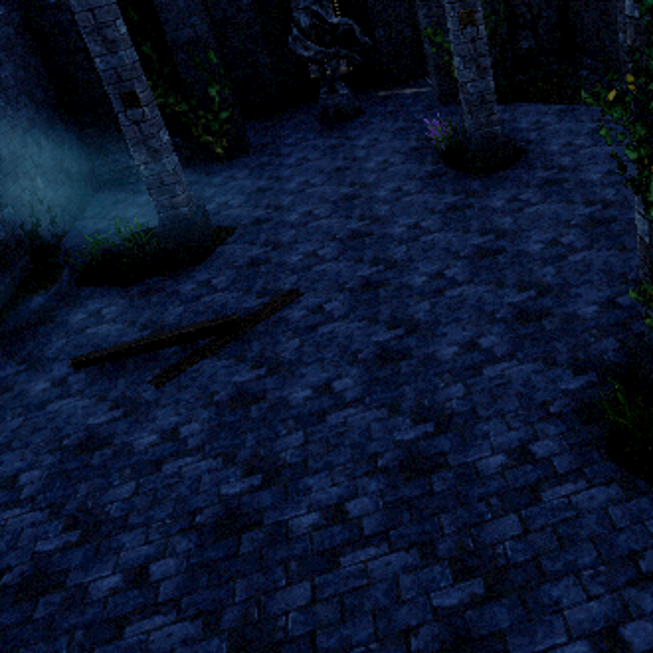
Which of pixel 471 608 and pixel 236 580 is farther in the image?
pixel 236 580

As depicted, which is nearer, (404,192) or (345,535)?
(345,535)

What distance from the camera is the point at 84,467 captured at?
658cm

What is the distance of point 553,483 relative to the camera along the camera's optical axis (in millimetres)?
4746

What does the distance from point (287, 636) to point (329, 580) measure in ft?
1.35

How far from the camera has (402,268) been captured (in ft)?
26.1

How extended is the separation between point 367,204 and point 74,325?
442 cm

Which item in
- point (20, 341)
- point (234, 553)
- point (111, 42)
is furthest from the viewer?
point (20, 341)

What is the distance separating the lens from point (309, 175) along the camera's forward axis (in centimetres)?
1179

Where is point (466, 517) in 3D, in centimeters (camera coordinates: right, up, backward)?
(104, -134, -477)

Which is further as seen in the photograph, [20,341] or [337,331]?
[20,341]

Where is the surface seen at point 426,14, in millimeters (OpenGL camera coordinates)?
(2110, 6649, -12458)

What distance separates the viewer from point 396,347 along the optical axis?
6.66m

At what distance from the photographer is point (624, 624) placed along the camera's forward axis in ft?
12.6

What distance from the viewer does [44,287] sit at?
9.78 metres

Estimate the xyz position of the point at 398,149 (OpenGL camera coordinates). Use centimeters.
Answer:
(140, 343, -1175)

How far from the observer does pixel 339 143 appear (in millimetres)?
12994

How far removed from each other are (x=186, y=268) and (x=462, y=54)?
518 cm

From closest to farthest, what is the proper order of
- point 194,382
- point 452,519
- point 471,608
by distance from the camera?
point 471,608, point 452,519, point 194,382

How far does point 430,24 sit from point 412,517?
36.3 ft

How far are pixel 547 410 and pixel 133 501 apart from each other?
3.58 meters

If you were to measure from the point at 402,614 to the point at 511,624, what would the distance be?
0.69 meters

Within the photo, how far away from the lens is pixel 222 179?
12909mm
